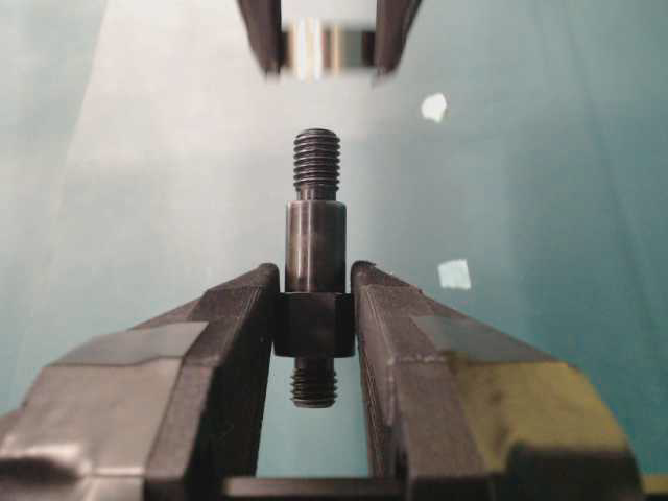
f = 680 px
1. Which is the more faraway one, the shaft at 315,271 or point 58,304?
point 58,304
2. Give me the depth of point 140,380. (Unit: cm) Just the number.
7.5
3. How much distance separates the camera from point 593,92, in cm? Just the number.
26.9
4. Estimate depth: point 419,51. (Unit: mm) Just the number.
292
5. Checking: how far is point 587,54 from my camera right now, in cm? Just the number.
27.5
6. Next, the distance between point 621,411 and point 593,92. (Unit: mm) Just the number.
124
